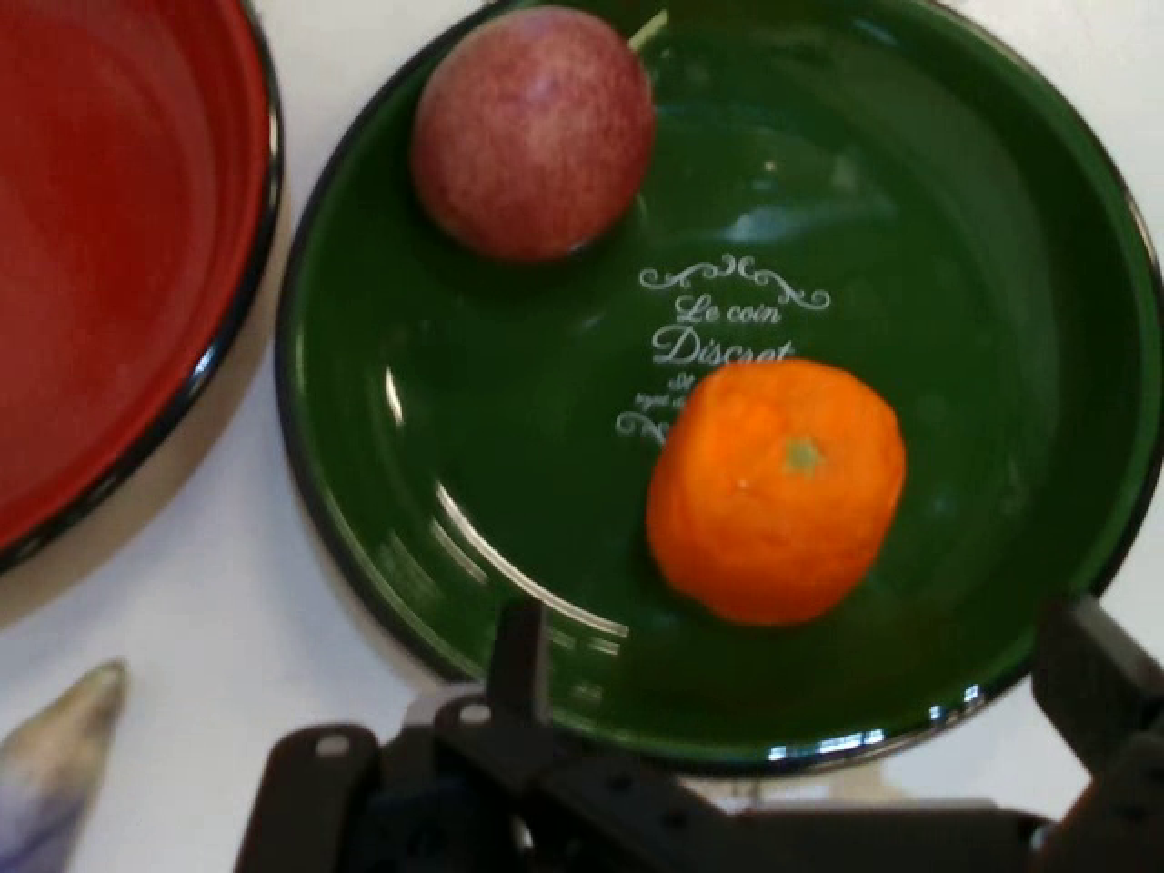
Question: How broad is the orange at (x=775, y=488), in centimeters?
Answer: 5.5 centimeters

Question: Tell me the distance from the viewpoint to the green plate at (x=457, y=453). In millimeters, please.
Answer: 299 millimeters

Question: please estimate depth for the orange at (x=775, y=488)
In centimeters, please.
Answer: 24.4 centimeters

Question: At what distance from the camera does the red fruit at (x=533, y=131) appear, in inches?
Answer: 10.6 inches

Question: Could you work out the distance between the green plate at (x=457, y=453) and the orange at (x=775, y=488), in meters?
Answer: 0.095 meters

